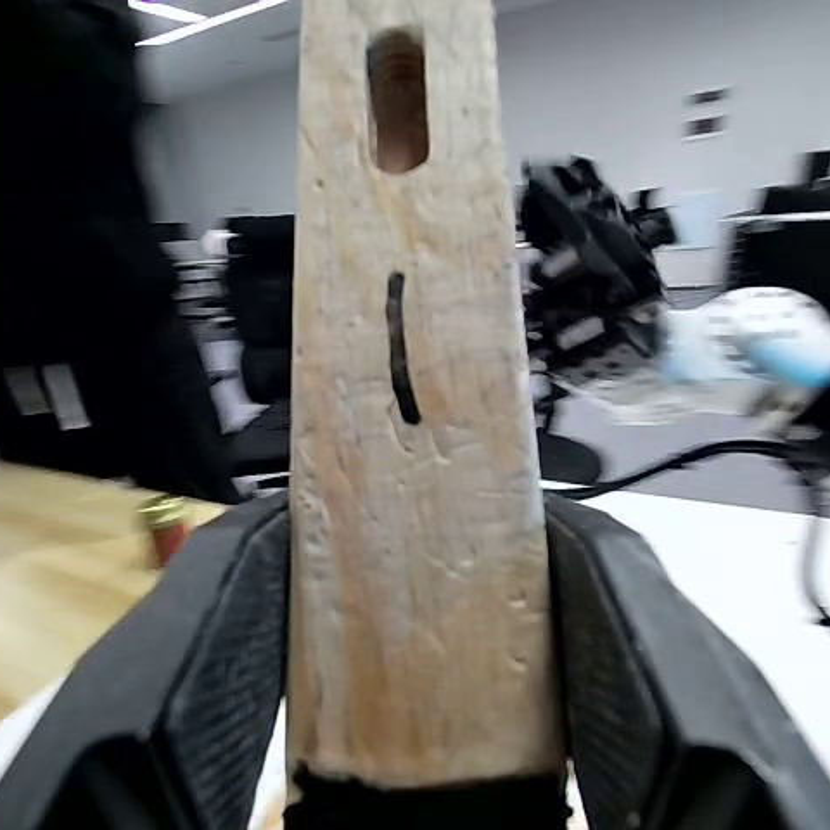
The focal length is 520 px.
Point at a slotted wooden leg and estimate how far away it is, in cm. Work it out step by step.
Position in the image: (419, 348)
Edges: (293, 415), (531, 415)
Size in the image = 531 - 293 = 238 px
Physical size ≈ 3.8 cm
Distance from the camera = focal length · physical size / size in the image = 520 · 3.8 / 238 = 8.3 cm
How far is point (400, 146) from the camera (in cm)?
9.6
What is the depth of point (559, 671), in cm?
7.4
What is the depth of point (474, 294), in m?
0.09
